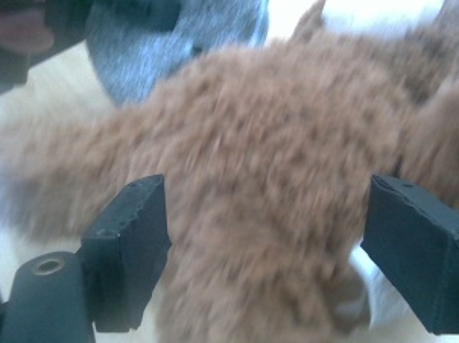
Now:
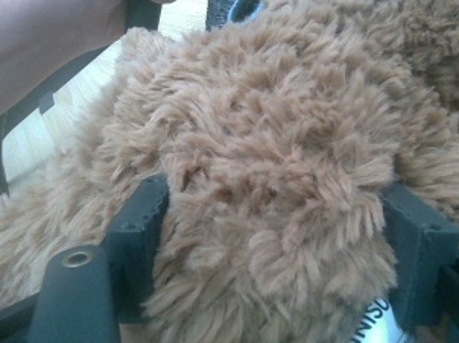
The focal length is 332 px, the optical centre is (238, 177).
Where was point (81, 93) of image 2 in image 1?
[45, 83]
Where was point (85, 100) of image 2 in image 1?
[50, 91]
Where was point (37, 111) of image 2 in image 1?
out of view
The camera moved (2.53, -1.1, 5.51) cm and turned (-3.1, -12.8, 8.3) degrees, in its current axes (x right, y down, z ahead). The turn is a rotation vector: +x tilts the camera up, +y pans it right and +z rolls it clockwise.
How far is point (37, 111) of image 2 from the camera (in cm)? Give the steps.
Same point in image 1: out of view, so can't triangulate
Depth by eye ≈ 41.5 cm
